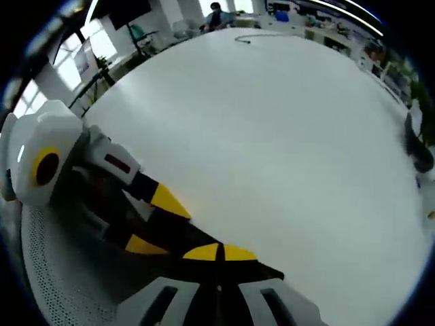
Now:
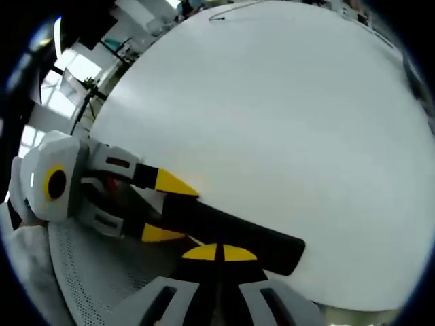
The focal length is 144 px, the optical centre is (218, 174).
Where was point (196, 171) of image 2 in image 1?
[191, 192]
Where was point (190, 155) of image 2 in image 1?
[189, 175]
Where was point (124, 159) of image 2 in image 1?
[124, 163]
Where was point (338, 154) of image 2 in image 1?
[327, 204]
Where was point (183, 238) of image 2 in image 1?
[168, 255]
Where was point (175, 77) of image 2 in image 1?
[189, 88]
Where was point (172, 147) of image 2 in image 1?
[171, 160]
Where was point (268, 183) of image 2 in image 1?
[260, 220]
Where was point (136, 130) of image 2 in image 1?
[137, 130]
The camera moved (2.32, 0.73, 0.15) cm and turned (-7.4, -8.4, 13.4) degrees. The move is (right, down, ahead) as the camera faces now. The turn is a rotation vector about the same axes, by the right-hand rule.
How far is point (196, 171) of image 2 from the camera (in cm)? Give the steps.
In image 1: (191, 192)
Lens distortion: small
Corrected for the turn = (191, 192) rotated by (7.4, 8.4, -13.4) degrees = (215, 177)
Shift in x = 215 - 196 = 19 px
Pixels from centre = 215 - 218 = -3 px
Depth = (focal length * move right - pixels from centre * move ahead) / shift = (144 * 2.32 - (-3) * 0.15) / 19 = (334.08 - (-0.45)) / 19 = 334.53 / 19 = 17.6 cm
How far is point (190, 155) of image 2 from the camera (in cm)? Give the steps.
In image 1: (189, 175)
Lens distortion: small
Corrected for the turn = (189, 175) rotated by (7.4, 8.4, -13.4) degrees = (209, 161)
Shift in x = 209 - 190 = 19 px
Pixels from centre = 209 - 218 = -9 px
Depth = (focal length * move right - pixels from centre * move ahead) / shift = (144 * 2.32 - (-9) * 0.15) / 19 = (334.08 - (-1.35)) / 19 = 335.43 / 19 = 17.7 cm
